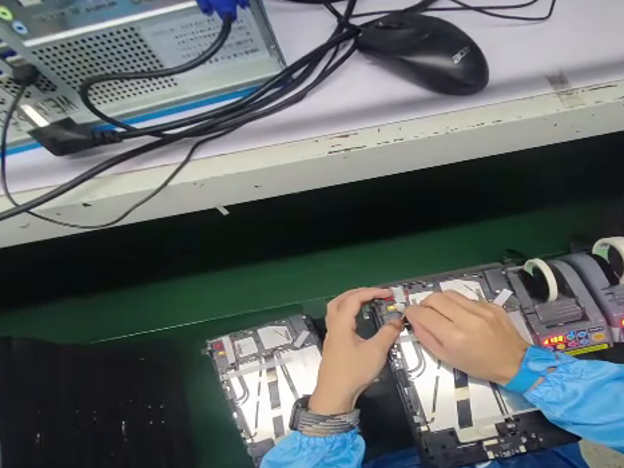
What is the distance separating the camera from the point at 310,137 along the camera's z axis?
14.38 inches

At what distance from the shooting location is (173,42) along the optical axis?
0.374 metres

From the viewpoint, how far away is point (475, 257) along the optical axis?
71.1 centimetres

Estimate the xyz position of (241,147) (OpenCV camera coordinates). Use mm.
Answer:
(-51, -87, 373)

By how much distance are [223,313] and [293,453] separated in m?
0.479

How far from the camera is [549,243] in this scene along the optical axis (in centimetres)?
67.4

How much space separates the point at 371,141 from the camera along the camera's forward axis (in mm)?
352

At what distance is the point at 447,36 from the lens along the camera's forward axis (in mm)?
349

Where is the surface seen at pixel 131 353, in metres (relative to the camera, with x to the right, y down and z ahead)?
(-0.265, 0.239, 0.650)

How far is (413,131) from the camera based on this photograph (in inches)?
13.76

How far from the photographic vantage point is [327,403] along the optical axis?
351 mm

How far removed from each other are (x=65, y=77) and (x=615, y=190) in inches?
27.11

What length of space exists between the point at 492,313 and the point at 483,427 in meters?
0.150

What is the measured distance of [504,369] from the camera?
1.062 ft

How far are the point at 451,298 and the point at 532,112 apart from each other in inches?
8.28

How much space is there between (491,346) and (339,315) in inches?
6.09

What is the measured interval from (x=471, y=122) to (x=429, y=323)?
0.732ft

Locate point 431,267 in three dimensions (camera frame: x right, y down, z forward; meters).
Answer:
(0.218, 0.077, 0.736)
